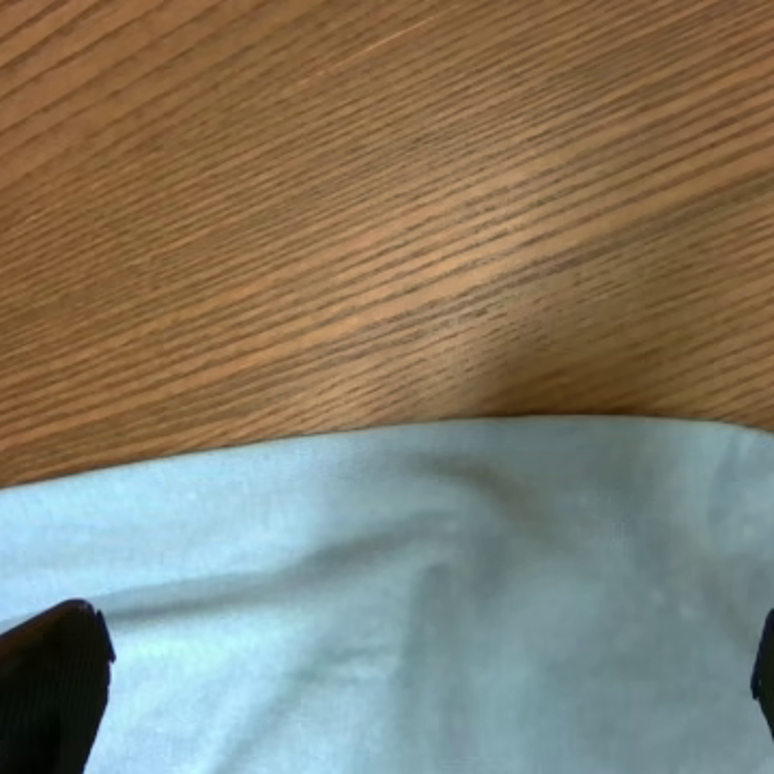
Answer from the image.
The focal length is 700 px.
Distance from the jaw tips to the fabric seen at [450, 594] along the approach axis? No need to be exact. ~11 cm
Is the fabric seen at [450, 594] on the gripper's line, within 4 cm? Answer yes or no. no
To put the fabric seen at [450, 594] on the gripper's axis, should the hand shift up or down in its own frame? down
